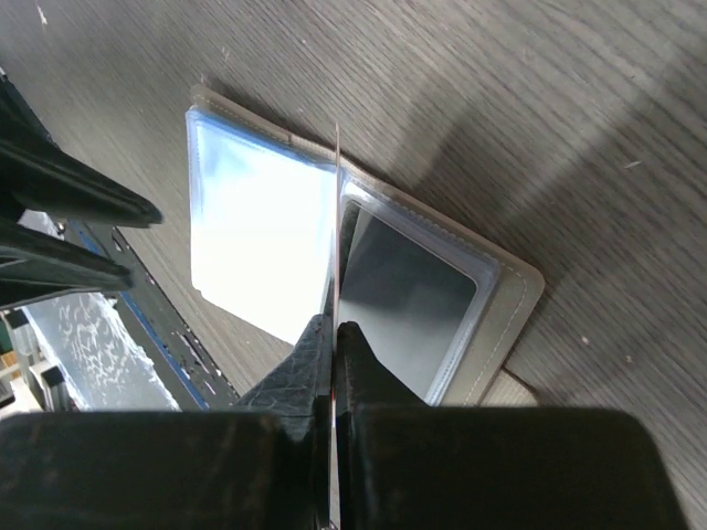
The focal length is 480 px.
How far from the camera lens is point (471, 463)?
32 millimetres

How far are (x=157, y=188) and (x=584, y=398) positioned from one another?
0.794 ft

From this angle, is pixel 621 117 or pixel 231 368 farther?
pixel 231 368

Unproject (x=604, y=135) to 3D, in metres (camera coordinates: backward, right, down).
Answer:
(-0.112, 0.059, -0.030)

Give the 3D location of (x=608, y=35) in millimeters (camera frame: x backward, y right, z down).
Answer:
(-104, 55, -50)

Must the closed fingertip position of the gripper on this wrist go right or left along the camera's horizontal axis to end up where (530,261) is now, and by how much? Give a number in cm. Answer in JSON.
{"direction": "right", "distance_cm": 5.6}

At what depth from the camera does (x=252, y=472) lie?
35mm

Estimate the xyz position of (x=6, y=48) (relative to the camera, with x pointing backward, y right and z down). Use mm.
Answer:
(-353, -261, -163)

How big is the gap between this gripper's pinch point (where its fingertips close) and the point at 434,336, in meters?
0.041

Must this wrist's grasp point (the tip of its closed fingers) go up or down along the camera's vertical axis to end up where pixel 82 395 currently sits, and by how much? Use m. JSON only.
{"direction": "down", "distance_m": 0.173}

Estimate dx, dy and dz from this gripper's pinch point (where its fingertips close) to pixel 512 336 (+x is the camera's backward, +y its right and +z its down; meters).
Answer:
(-0.002, 0.056, 0.003)

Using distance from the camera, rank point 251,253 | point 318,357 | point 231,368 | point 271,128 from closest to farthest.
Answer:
point 318,357 → point 271,128 → point 251,253 → point 231,368

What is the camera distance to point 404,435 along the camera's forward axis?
3.3 cm

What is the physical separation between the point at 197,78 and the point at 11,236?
0.326 ft

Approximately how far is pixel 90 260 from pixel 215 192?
55 mm

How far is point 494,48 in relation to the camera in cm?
12.1

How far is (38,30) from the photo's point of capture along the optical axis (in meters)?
0.302

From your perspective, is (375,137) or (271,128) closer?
(375,137)

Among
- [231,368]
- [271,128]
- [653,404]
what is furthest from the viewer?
[231,368]

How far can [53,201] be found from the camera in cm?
19.4

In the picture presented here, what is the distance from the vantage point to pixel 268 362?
26.8cm

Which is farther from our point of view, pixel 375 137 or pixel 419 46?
pixel 375 137

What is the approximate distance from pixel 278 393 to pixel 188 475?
0.184 ft

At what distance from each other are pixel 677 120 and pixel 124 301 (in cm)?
38.7

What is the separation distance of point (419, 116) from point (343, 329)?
67 mm

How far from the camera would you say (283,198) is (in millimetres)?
180

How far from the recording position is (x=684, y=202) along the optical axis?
0.107m
